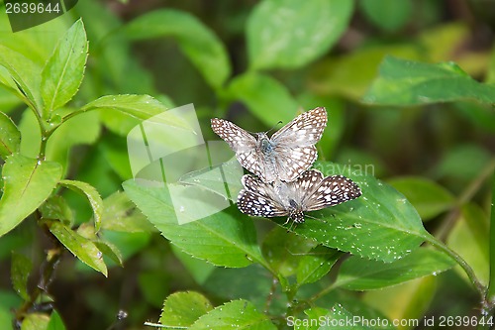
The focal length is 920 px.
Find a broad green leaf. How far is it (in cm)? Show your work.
Pixel: (200, 233)
Edges: (124, 188), (265, 262)
Span in pixels = sqrt((265 - 124)**2 + (262 - 188)**2) = 159 px
Actual span ~ 3.9 cm
Depth = focal length * actual span / span in pixels = 920 * 3.9 / 159 = 22.6 cm
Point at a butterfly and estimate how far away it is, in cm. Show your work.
Pixel: (295, 195)
Edges: (238, 201), (359, 188)
Span in pixels = sqrt((359 - 238)**2 + (201 - 188)**2) = 122 px
Actual span ~ 2.9 cm
Depth = focal length * actual span / span in pixels = 920 * 2.9 / 122 = 21.9 cm
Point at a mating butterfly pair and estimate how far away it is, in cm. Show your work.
Pixel: (284, 168)
Edges: (211, 123), (353, 198)
Span in pixels = sqrt((353 - 211)**2 + (198 - 123)**2) = 161 px
Actual span ~ 4.0 cm
Depth = focal length * actual span / span in pixels = 920 * 4.0 / 161 = 22.9 cm
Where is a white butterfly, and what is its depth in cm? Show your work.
Pixel: (277, 147)
Edges: (233, 149), (319, 139)
Span in pixels = sqrt((319 - 233)**2 + (149 - 139)**2) = 87 px
Actual span ~ 2.2 cm
Depth = focal length * actual span / span in pixels = 920 * 2.2 / 87 = 23.3 cm
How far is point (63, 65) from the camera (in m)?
0.219
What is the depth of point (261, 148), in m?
0.238
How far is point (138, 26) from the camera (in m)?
0.302
